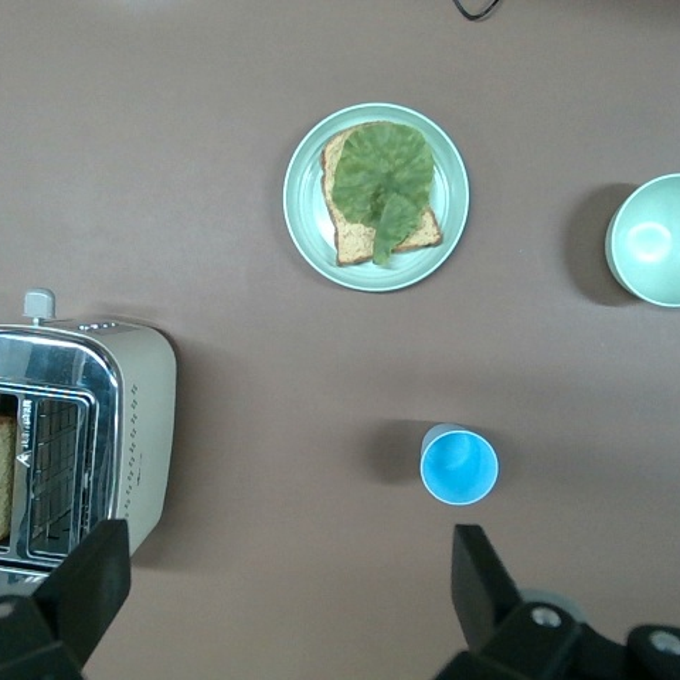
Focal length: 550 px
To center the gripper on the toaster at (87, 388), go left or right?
left
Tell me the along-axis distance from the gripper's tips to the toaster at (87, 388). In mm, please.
294 millimeters
